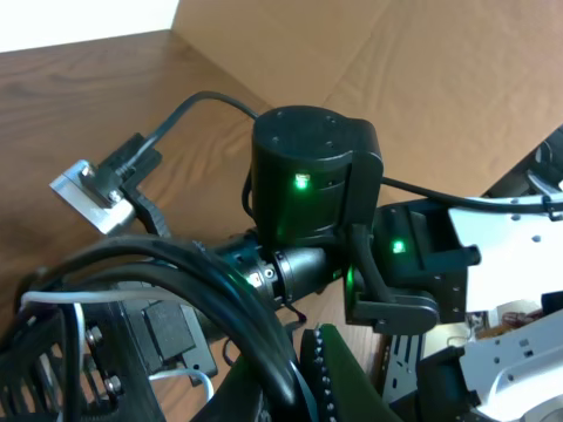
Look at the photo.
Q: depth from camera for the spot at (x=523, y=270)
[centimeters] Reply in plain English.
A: The spot at (x=523, y=270) appears at a camera distance of 20.9 cm.
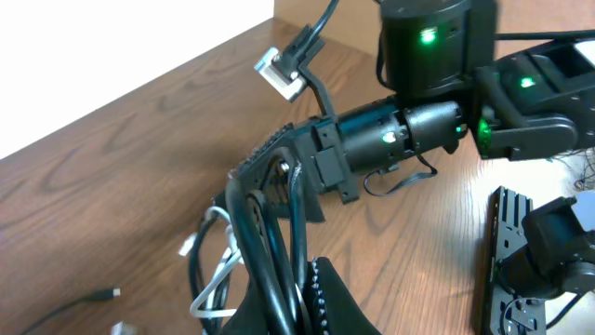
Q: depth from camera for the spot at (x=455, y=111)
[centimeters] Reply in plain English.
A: The spot at (x=455, y=111) appears at a camera distance of 22.2 cm.
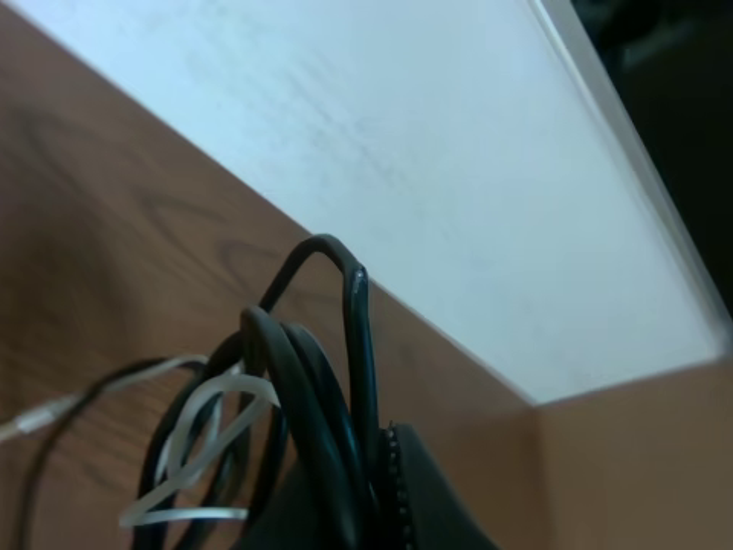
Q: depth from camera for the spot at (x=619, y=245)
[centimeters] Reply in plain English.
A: The spot at (x=619, y=245) appears at a camera distance of 64.5 cm.
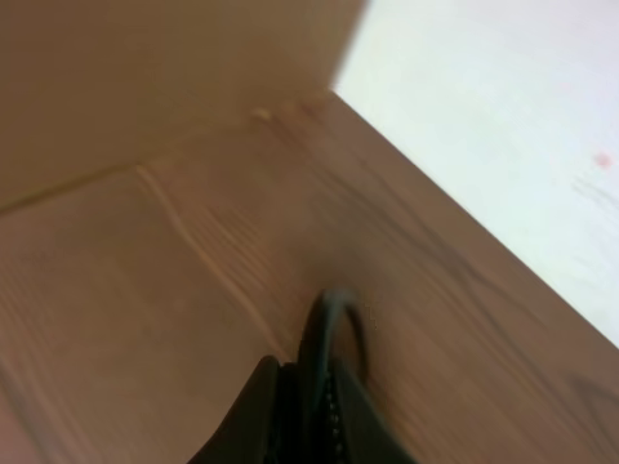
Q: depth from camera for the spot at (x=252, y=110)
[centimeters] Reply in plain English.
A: The spot at (x=252, y=110) appears at a camera distance of 56.5 cm.
